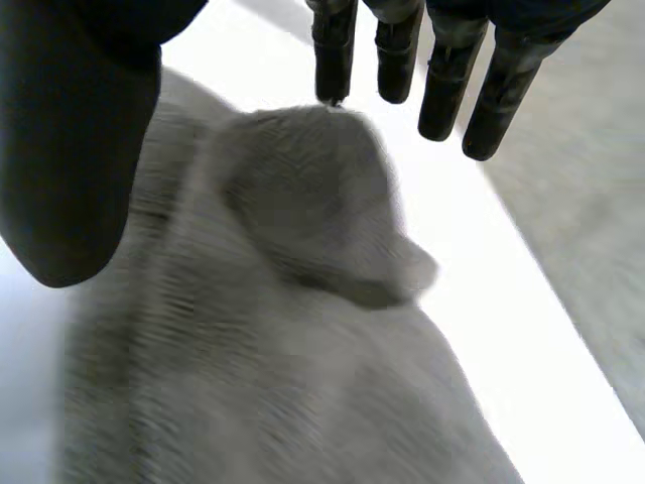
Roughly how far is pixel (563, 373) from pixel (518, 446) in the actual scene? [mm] 157 mm.
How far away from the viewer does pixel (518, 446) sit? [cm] 29.6 cm.
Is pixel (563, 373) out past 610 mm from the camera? No.
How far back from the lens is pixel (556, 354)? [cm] 42.2 cm.
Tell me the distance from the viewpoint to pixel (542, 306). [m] 0.462 m.
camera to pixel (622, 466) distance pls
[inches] 15.6 in.
